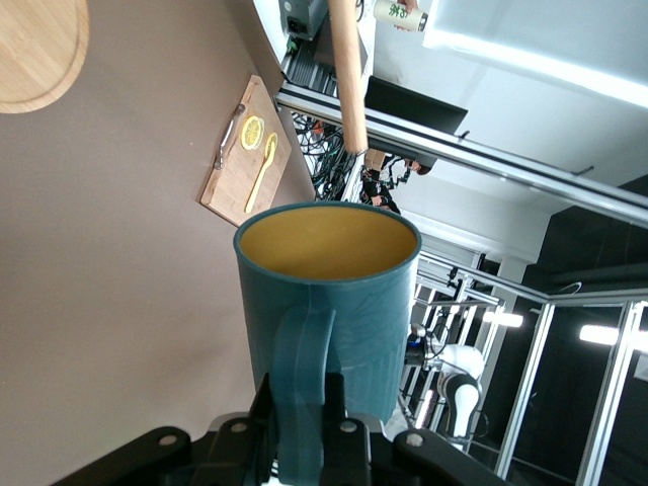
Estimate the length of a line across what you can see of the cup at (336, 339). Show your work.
Real size ~ 6.5 cm
Endpoints: (250, 352), (407, 329)
Size in pixels = sqrt((407 - 250)**2 + (352 - 329)**2) = 159 px
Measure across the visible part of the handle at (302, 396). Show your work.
Real size ~ 1.6 cm
Endpoints: (273, 394), (324, 398)
Size in pixels = sqrt((324 - 273)**2 + (398 - 394)**2) = 51 px
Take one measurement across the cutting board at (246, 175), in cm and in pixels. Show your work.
Real size ~ 23.9 cm
Endpoints: (228, 219), (274, 107)
Size in pixels = sqrt((274 - 228)**2 + (219 - 107)**2) = 121 px
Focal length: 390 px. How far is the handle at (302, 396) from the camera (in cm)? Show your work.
Distance from the camera = focal length * real size / size in pixels = 390 * 1.6 / 51 = 12.2 cm
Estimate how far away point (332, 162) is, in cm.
149.3
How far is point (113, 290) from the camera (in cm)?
49.6
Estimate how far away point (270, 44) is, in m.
0.688
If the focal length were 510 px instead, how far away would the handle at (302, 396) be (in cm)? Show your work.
Distance from the camera = focal length * real size / size in pixels = 510 * 1.6 / 51 = 16.0 cm
